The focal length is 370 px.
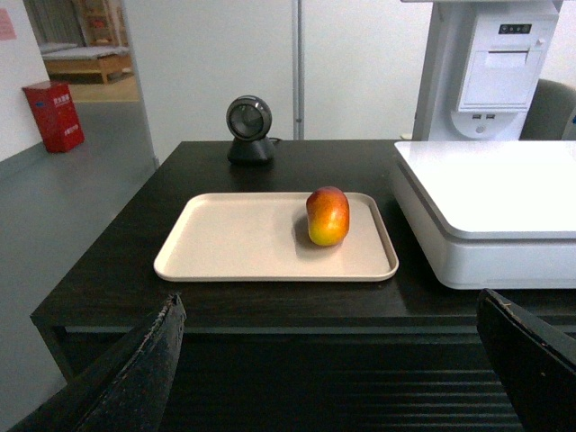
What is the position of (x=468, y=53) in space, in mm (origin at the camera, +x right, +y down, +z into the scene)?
(270, -271, 570)

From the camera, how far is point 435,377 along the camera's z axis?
1.357 ft

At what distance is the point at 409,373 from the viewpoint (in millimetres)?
411

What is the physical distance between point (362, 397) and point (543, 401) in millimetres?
396

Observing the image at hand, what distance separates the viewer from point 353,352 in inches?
15.61

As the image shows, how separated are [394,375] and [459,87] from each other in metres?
0.473

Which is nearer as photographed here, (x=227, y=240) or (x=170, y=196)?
(x=227, y=240)

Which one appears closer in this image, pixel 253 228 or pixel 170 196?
pixel 253 228

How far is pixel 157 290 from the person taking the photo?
424 mm

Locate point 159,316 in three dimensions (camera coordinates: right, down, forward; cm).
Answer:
(-3.3, 2.2, 8.6)

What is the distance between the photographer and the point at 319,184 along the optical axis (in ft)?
2.193

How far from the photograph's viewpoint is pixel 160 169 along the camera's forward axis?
73.6cm

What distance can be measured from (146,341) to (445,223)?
1.178 ft

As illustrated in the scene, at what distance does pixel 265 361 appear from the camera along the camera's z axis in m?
0.406

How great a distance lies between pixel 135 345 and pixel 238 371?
0.370 metres

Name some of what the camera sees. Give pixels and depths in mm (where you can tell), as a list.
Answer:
- white scale (490, 193)
- round black scanner (249, 126): 732 mm
- dark red mango (328, 217): 472 mm
- beige tray (244, 244): 502 mm
- dark checkout counter (127, 271): 454 mm

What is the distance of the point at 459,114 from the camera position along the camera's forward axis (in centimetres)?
63.5

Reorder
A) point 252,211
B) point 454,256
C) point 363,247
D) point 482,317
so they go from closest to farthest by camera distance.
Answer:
1. point 482,317
2. point 454,256
3. point 363,247
4. point 252,211
